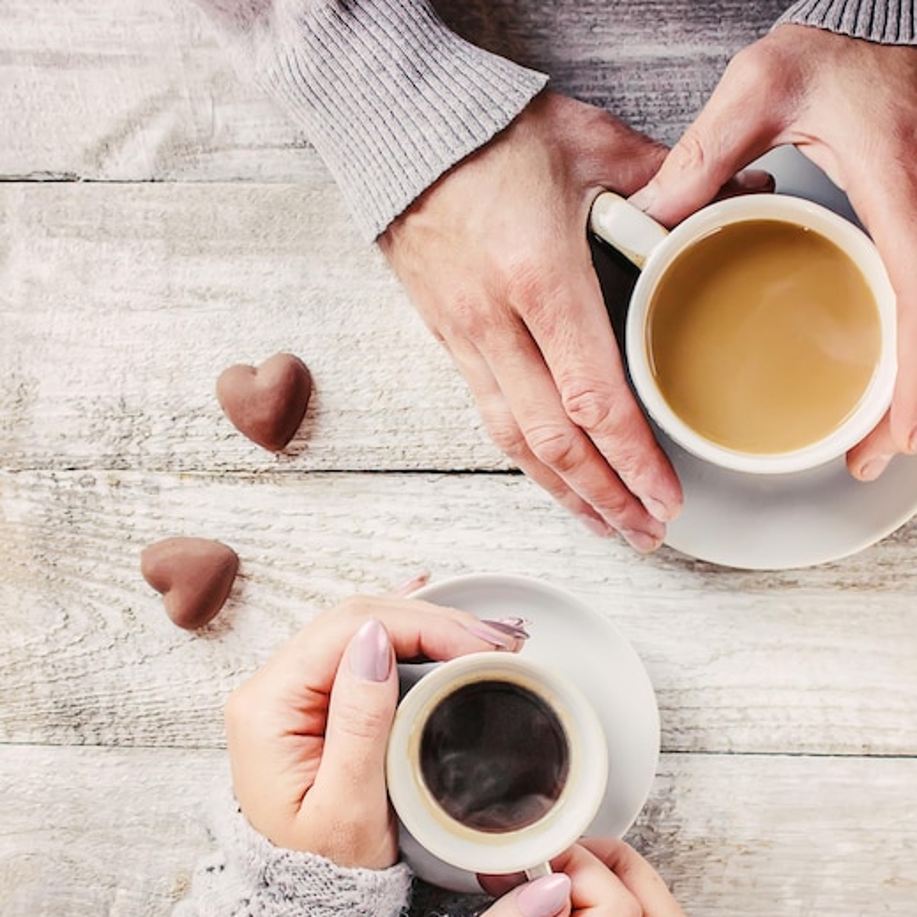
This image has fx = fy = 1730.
| the cup of black coffee at 495,764 width estimate | 7.5 centimeters |
| the chocolate heart at 267,398 physical width | 3.3 centimeters |
| the cup of coffee with milk at 757,331 aperture needed | 9.3 centimeters |
| measured distance the chocolate heart at 267,398 to the cup of black coffee at 495,764 | 16.3 centimeters |
| the white coffee cup at 689,232 grip opening | 8.8 centimeters |
